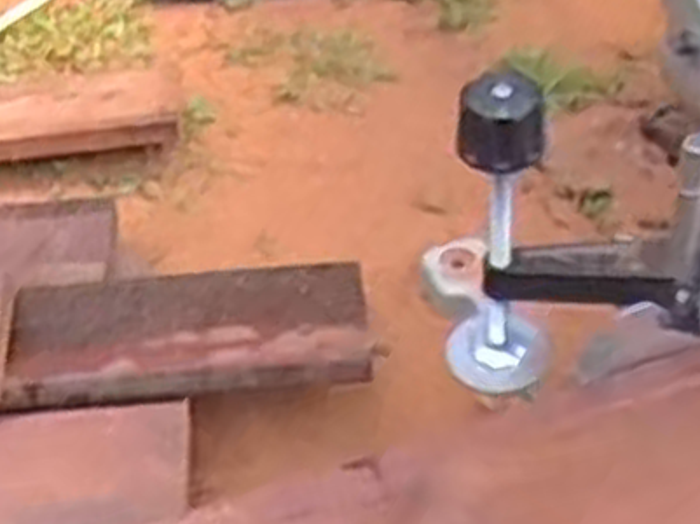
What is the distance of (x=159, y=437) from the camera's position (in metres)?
0.607

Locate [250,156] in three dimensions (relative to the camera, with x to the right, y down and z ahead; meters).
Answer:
(-0.067, -0.071, 0.849)

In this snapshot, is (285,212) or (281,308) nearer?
(281,308)

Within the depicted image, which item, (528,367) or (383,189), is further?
(383,189)

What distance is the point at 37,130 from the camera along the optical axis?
804 millimetres

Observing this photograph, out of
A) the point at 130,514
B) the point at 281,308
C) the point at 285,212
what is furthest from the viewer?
the point at 285,212

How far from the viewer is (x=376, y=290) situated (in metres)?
0.766

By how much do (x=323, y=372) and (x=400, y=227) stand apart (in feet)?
0.625

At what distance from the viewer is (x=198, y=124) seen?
86.2cm

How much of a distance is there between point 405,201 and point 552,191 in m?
0.092

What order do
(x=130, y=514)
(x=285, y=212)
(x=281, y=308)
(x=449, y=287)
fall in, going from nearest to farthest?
(x=130, y=514)
(x=281, y=308)
(x=449, y=287)
(x=285, y=212)

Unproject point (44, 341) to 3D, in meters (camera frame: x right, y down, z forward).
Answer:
(-0.157, 0.041, 0.645)

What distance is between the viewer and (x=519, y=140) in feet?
1.678

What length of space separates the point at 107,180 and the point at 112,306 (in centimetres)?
18.1

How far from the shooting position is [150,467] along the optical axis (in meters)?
0.596

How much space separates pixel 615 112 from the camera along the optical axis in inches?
33.94

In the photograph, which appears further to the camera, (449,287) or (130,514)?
(449,287)

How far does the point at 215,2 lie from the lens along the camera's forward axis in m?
0.961

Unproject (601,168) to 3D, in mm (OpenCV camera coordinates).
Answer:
(158, -59, 808)

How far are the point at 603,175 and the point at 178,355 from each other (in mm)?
315

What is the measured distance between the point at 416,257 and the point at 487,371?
0.549ft

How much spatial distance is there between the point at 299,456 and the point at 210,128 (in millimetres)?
276

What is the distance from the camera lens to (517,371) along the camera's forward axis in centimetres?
61.8
